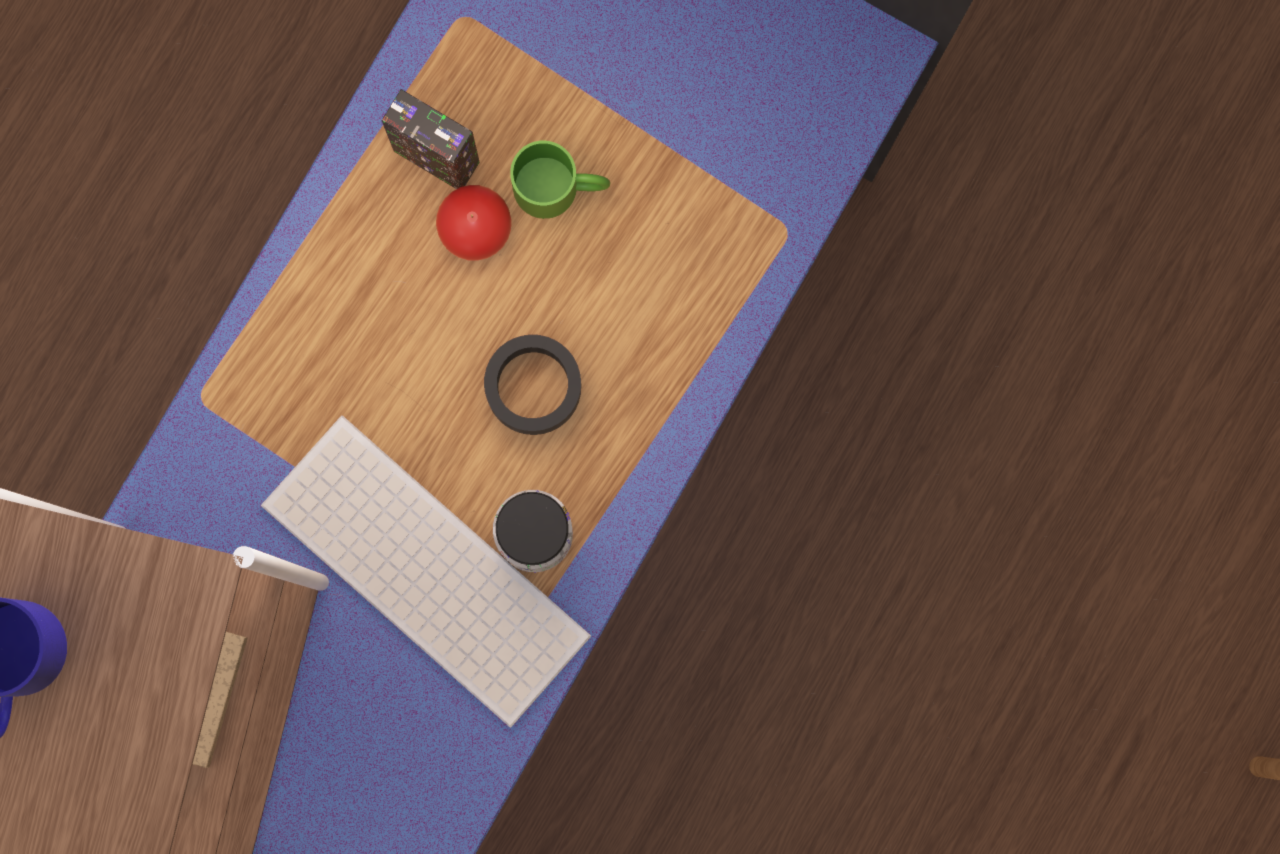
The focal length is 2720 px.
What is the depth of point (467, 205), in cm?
288.6
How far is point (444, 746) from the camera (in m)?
2.907
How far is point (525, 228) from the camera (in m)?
2.959
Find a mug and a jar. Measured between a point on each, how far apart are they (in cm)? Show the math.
Mug: pixel (549, 179), depth ≈ 296.0 cm
Jar: pixel (533, 530), depth ≈ 280.6 cm
Offset across the image ≈ 37.6 cm
Depth offset = 296.0 − 280.6 = 15.4 cm
Straight-line distance = √(offset across the image² + depth offset²) = √(37.6² + 15.4²) = 40.6 cm
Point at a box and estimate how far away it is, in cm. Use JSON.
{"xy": [431, 140], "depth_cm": 279.4}
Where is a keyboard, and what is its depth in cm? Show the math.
Pixel: (426, 571)
Opposite edges: (301, 460), (550, 681)
Size in pixels = √((550 − 301)² + (681 − 460)²) = 333 px
Real size ≈ 35.7 cm
Depth = focal length × real size ÷ size in pixels = 2720 × 35.7 ÷ 333 = 291.6 cm
